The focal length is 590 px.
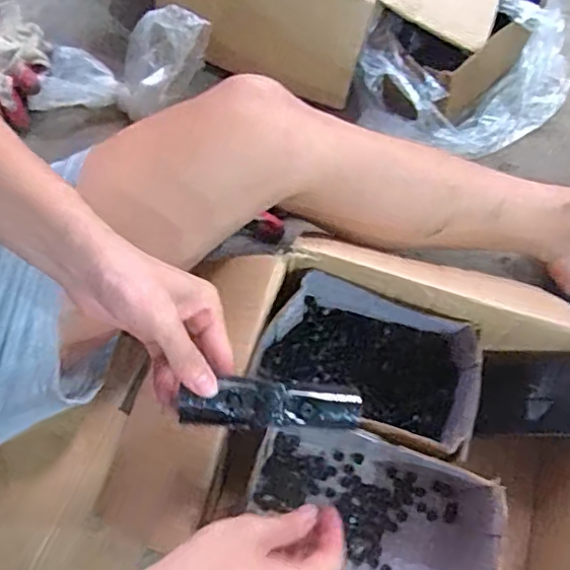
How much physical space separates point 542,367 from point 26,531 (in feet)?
1.69

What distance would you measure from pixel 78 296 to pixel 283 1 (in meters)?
0.47

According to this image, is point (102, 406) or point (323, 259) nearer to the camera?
point (323, 259)

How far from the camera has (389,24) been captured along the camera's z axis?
69.7 centimetres

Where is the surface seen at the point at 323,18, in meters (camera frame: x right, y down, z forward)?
(0.044, -0.311, 0.684)

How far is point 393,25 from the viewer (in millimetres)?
696

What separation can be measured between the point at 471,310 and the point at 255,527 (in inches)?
11.01

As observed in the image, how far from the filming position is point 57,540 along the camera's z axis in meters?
0.56

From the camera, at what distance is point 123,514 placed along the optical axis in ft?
1.91

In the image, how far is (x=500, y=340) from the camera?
573 millimetres

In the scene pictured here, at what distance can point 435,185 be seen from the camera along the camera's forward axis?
1.932 feet

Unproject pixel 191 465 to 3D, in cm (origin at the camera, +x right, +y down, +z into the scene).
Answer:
(-9.7, 18.6, 60.4)

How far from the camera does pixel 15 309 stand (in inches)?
19.29

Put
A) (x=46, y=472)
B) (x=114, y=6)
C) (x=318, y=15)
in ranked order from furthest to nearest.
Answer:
(x=114, y=6) > (x=318, y=15) > (x=46, y=472)

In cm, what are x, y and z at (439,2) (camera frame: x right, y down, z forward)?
(18.4, -33.6, 69.6)

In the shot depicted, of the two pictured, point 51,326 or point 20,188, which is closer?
point 20,188

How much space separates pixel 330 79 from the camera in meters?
0.73

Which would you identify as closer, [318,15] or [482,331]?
[482,331]

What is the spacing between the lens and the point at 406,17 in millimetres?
692

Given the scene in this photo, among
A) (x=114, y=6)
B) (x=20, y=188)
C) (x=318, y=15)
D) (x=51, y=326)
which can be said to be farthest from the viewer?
(x=114, y=6)

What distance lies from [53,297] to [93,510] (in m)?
0.23

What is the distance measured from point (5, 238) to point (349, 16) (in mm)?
469

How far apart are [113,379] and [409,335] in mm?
312
